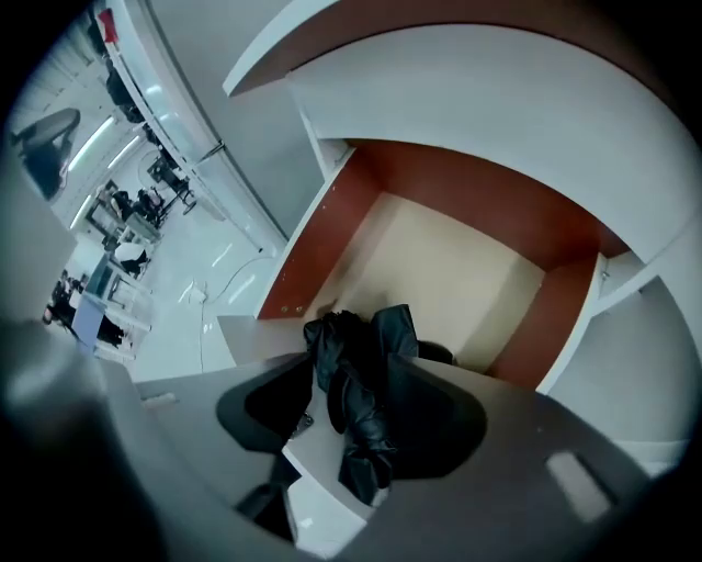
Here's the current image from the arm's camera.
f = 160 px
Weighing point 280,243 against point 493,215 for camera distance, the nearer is point 493,215.
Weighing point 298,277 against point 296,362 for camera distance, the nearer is point 296,362.
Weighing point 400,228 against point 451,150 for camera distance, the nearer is point 451,150.
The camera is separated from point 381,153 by 169mm.
